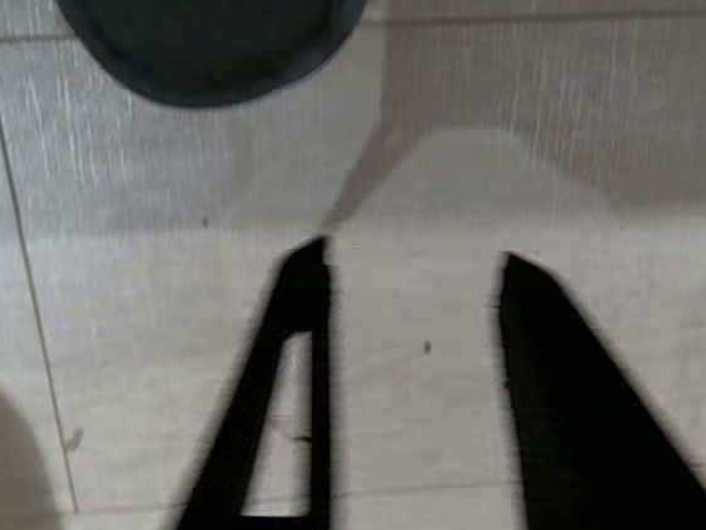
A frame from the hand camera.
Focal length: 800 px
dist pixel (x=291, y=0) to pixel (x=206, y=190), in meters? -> About 0.120 meters.
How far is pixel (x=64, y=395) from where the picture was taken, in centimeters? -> I'd say 31.4 centimeters.
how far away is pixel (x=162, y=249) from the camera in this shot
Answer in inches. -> Depth: 11.6 inches.
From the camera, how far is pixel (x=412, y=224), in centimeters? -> Approximately 30.1 centimeters.
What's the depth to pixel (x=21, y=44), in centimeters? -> Estimated at 26.5 centimeters.
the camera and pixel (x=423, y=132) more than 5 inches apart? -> yes
